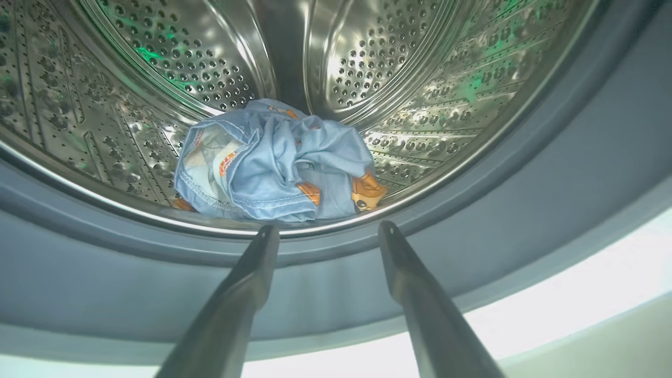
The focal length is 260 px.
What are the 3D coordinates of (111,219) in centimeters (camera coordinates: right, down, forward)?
(-13.4, 1.0, 14.6)

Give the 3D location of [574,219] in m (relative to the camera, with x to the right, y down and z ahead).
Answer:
(0.101, 0.007, 0.106)

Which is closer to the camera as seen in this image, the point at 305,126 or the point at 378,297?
the point at 378,297

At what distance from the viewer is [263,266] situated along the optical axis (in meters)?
0.08

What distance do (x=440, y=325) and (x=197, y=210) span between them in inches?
7.38

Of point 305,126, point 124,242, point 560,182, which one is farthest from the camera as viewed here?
point 305,126

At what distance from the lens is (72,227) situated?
0.419 ft

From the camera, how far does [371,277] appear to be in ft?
0.51

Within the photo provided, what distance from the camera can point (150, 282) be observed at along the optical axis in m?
0.14

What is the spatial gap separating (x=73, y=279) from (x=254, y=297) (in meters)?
0.11

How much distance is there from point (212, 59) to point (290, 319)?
0.35 metres

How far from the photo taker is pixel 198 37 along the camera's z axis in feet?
1.03

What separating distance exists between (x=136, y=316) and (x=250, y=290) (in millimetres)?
92

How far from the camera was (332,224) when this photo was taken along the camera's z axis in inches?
7.70

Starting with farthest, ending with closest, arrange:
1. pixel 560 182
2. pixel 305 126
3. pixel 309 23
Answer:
pixel 309 23 > pixel 305 126 > pixel 560 182

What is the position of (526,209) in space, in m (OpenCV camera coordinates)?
(0.092, 0.003, 0.123)

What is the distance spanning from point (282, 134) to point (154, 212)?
101mm

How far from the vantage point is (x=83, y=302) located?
0.11 metres

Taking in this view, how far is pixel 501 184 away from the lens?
0.14 meters

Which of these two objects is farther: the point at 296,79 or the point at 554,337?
the point at 296,79

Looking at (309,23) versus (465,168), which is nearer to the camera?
(465,168)

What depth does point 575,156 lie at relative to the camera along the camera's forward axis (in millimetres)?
109
